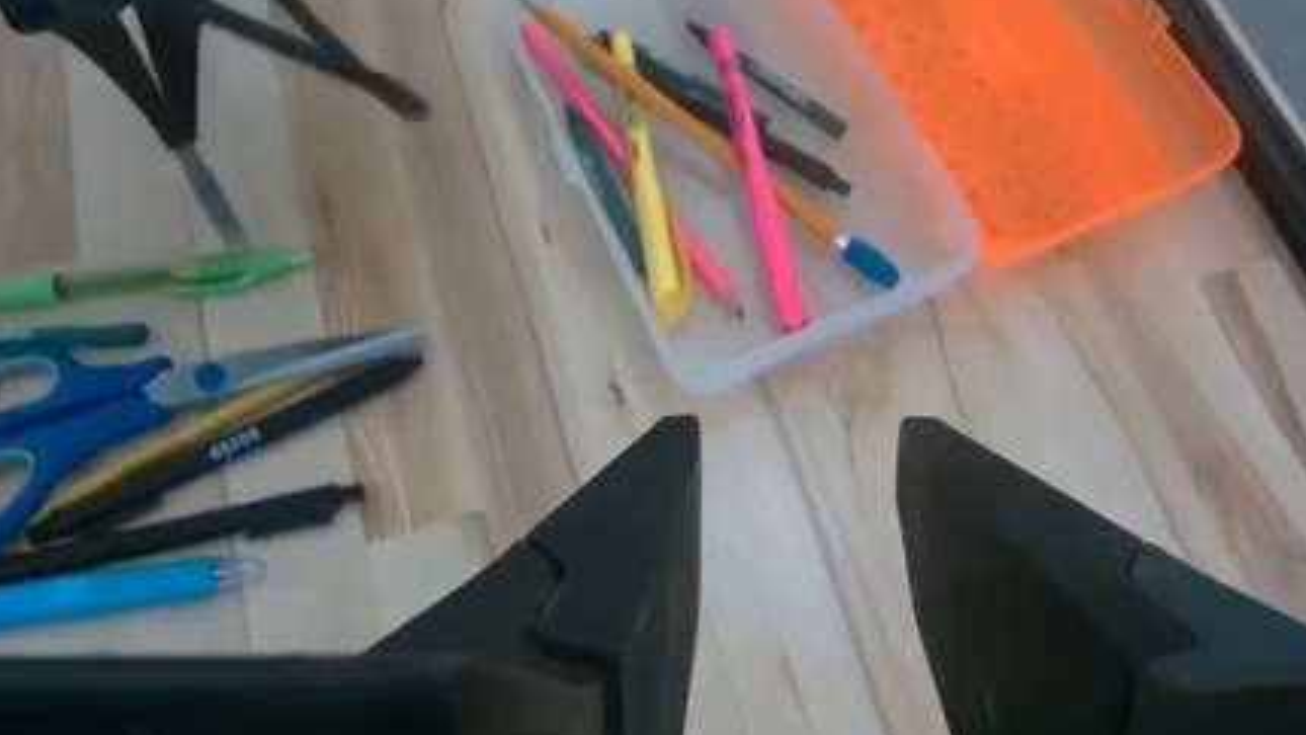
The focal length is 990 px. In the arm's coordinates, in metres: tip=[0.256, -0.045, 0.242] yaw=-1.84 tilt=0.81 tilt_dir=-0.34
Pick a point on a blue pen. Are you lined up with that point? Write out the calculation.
Blue pen: at (80, 596)
Going straight down, the gripper lands at: (681, 663)
Gap right in the image ≈ -0.204 m
Gap up in the image ≈ 0.017 m
Image right, in the arm's axes = (cos(yaw), sin(yaw)) = (cos(-1.84), sin(-1.84)) = (-0.266, -0.964)
Image up, in the arm's axes = (-sin(yaw), cos(yaw)) = (0.964, -0.266)
Move = gap right · image right + gap up · image up = -0.204 · (-0.266, -0.964) + 0.017 · (0.964, -0.266) = (0.071, 0.192) m
Target = tip + move = (0.256, -0.045) + (0.071, 0.192) = (0.327, 0.147) m
Distance to move = √(0.071² + 0.192²) = 0.205 m
Lined up (within 0.02 m)? 0.205 ≥ 0.02, so no
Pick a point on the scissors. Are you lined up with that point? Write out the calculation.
Scissors: at (107, 402)
Going straight down, the gripper lands at: (681, 663)
Gap right in the image ≈ -0.212 m
Gap up in the image ≈ 0.086 m
Image right, in the arm's axes = (cos(yaw), sin(yaw)) = (cos(-1.84), sin(-1.84)) = (-0.266, -0.964)
Image up, in the arm's axes = (-sin(yaw), cos(yaw)) = (0.964, -0.266)
Move = gap right · image right + gap up · image up = -0.212 · (-0.266, -0.964) + 0.086 · (0.964, -0.266) = (0.139, 0.181) m
Target = tip + move = (0.256, -0.045) + (0.139, 0.181) = (0.395, 0.136) m
Distance to move = √(0.139² + 0.181²) = 0.228 m
Lined up (within 0.02 m)? 0.228 ≥ 0.02, so no
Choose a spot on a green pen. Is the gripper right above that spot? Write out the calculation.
Green pen: at (223, 274)
Going straight down, the gripper lands at: (681, 663)
Gap right in the image ≈ -0.183 m
Gap up in the image ≈ 0.140 m
Image right, in the arm's axes = (cos(yaw), sin(yaw)) = (cos(-1.84), sin(-1.84)) = (-0.266, -0.964)
Image up, in the arm's axes = (-sin(yaw), cos(yaw)) = (0.964, -0.266)
Move = gap right · image right + gap up · image up = -0.183 · (-0.266, -0.964) + 0.140 · (0.964, -0.266) = (0.184, 0.139) m
Target = tip + move = (0.256, -0.045) + (0.184, 0.139) = (0.440, 0.094) m
Distance to move = √(0.184² + 0.139²) = 0.231 m
Lined up (within 0.02 m)? 0.231 ≥ 0.02, so no
